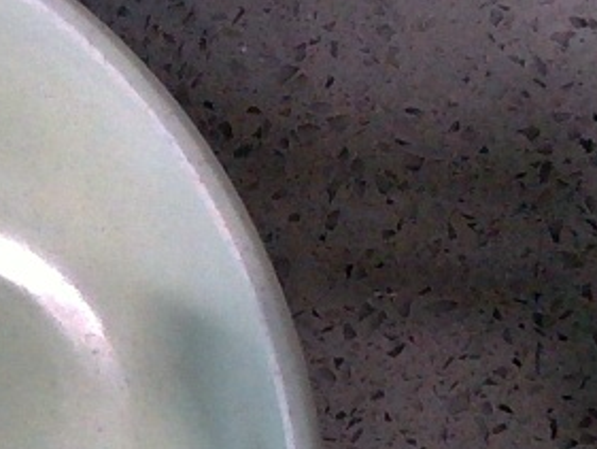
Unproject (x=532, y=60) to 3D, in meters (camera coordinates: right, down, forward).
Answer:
(0.036, -0.025, 0.136)

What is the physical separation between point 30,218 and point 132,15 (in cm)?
3.8

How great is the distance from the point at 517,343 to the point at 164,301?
54 mm

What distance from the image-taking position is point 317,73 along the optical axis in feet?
0.45

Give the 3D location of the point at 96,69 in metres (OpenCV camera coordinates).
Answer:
(-0.020, -0.015, 0.081)

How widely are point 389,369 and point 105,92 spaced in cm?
7.0

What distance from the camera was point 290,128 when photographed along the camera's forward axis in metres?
0.14

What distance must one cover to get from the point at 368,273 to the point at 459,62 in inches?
1.41

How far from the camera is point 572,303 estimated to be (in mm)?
133

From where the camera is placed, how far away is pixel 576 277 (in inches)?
5.24

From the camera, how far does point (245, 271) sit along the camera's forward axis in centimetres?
7.7

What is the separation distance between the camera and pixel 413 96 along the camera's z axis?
0.14 metres

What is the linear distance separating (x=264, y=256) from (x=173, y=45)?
7.2cm

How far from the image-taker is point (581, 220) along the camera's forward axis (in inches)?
5.26

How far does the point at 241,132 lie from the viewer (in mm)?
138

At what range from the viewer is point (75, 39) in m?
0.08

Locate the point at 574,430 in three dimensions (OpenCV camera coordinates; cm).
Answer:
(4.2, 3.1, 13.1)

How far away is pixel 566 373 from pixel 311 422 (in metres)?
0.07
